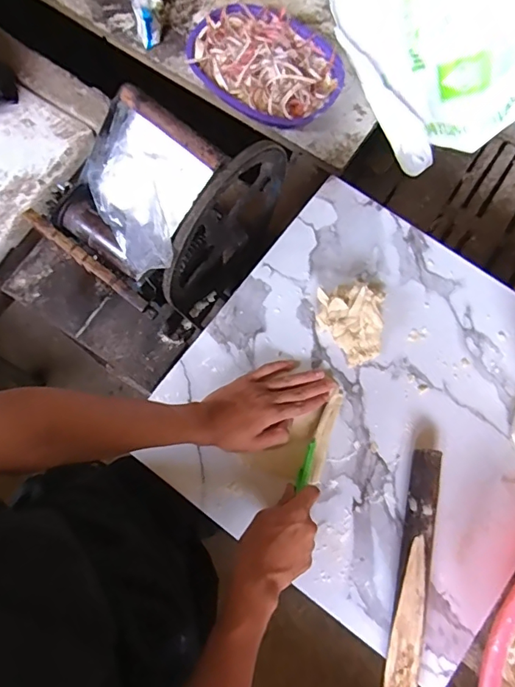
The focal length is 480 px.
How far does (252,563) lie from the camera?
480mm

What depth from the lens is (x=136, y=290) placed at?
0.666 meters

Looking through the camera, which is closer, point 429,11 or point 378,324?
point 378,324

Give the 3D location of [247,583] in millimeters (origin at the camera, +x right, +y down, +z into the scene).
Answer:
(-10, 241, 464)

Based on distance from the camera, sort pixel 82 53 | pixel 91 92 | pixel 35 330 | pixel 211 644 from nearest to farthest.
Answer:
pixel 211 644 < pixel 91 92 < pixel 82 53 < pixel 35 330

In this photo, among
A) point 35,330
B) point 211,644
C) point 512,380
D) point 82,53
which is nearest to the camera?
point 211,644

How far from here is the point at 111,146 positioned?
27.33 inches

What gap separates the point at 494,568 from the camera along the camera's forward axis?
56.8 cm

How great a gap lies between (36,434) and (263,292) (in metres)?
0.388

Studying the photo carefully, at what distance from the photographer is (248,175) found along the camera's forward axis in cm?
67.8

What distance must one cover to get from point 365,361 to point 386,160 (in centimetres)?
68.3

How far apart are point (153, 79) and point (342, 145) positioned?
617 millimetres

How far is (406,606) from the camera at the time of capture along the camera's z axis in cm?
53.7

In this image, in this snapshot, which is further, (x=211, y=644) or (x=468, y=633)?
(x=468, y=633)

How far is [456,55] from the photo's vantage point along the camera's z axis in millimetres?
968

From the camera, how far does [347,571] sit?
57.0 centimetres

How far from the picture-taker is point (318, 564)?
22.55 inches

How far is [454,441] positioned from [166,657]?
0.430m

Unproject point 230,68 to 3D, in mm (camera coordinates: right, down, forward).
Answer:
(-53, -524, 971)

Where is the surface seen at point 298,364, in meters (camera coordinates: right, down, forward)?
(0.055, 0.030, 0.643)

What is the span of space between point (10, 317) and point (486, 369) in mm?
1333

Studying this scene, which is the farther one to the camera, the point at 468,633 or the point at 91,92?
the point at 91,92

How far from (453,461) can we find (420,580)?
0.521 feet
